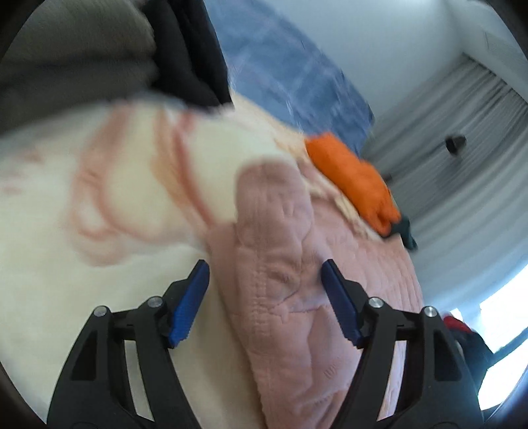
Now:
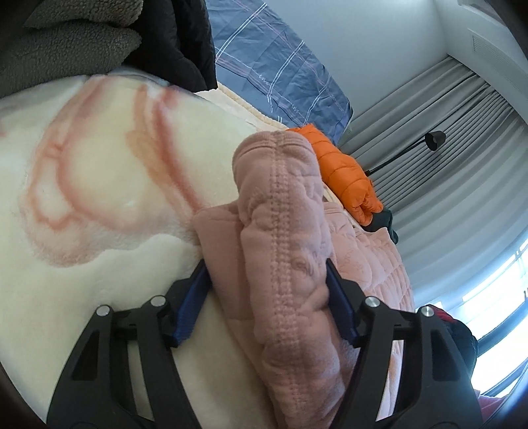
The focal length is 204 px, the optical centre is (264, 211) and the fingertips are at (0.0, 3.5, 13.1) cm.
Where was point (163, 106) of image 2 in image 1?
[181, 133]
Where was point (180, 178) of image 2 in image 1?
[195, 198]
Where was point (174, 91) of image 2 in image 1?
[191, 116]
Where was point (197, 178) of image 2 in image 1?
[211, 197]
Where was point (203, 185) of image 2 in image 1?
[217, 203]
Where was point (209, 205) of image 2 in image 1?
[220, 221]
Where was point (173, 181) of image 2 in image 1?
[190, 200]
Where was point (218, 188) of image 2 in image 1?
[230, 205]
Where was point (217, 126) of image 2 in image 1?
[232, 146]
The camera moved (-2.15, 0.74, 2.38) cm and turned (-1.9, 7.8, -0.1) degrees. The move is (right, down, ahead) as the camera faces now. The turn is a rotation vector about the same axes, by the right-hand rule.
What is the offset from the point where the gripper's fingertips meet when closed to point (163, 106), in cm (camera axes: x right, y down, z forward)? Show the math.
Same point in image 1: (181, 133)
Lens distortion: too large to triangulate
Depth ≈ 16.9 cm
Right of the camera ≈ -10.3 cm
Down from the camera ≈ -10.6 cm
Offset = (right, down, depth) - fingertips = (-10.3, -10.6, 16.9) - (0.0, 3.5, 13.1) = (-10.3, -14.1, 3.8) cm
If I closed now, would that point be between the fingertips? no
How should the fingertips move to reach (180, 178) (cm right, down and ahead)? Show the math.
Same point in image 1: (195, 198)
Lens distortion: too large to triangulate
Depth ≈ 14.4 cm
Right of the camera ≈ -6.4 cm
Down from the camera ≈ -2.5 cm
Offset = (right, down, depth) - fingertips = (-6.4, -2.5, 14.4) - (0.0, 3.5, 13.1) = (-6.4, -6.0, 1.3) cm
If I closed now, would that point be between the fingertips? no
